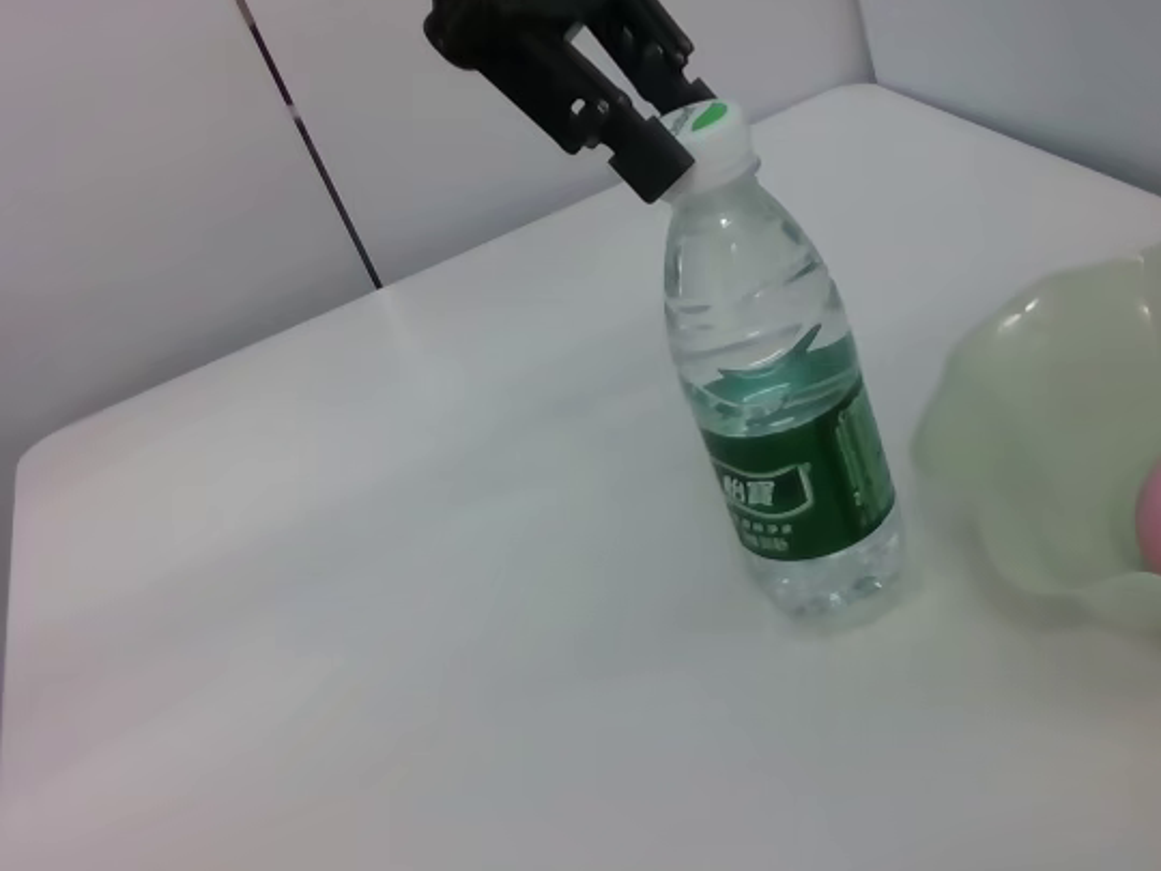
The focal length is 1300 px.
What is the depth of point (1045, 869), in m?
0.37
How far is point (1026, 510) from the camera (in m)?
0.46
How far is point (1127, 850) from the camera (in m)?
0.37
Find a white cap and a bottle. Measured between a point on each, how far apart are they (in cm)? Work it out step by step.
White cap: at (710, 130), depth ≈ 38.5 cm
Bottle: at (762, 345), depth ≈ 40.9 cm
Offset across the image ≈ 6.3 cm
Depth offset = 40.9 − 38.5 = 2.4 cm
Distance = √(offset across the image² + depth offset²) = √(6.3² + 2.4²) = 6.7 cm
